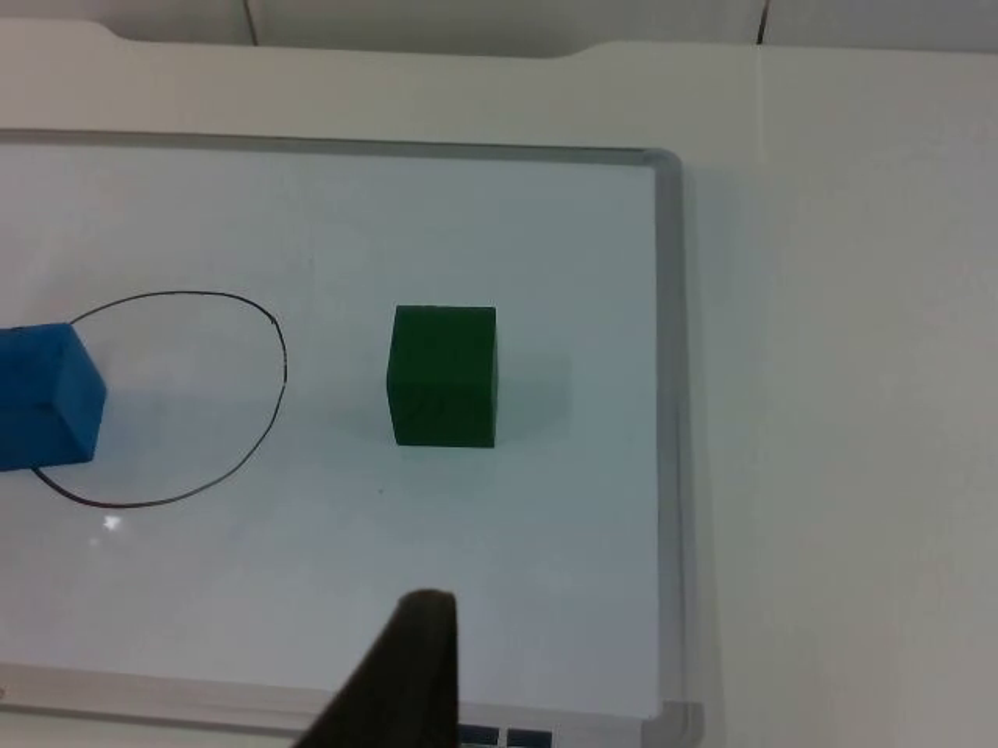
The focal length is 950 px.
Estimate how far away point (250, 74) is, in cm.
69.5
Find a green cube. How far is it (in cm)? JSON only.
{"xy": [445, 376], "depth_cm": 42.9}
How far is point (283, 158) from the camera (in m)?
0.625
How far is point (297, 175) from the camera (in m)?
0.612
